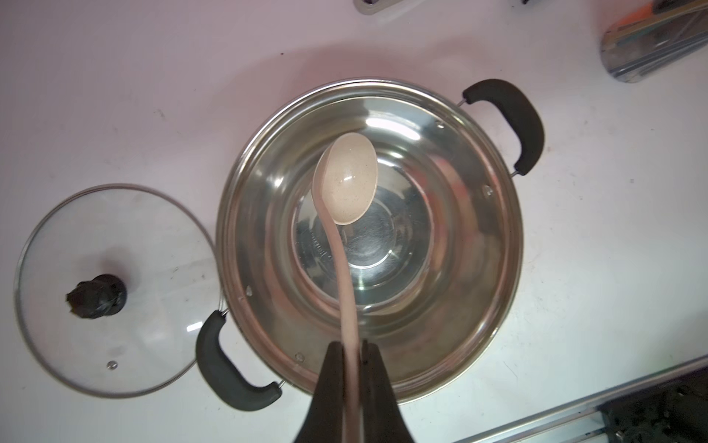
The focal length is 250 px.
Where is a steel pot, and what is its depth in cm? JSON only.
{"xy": [433, 245], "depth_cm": 33.1}
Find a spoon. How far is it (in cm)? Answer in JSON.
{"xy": [345, 177], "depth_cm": 26.0}
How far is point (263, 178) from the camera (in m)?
0.233
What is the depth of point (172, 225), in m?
0.314
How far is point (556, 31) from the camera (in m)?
0.339
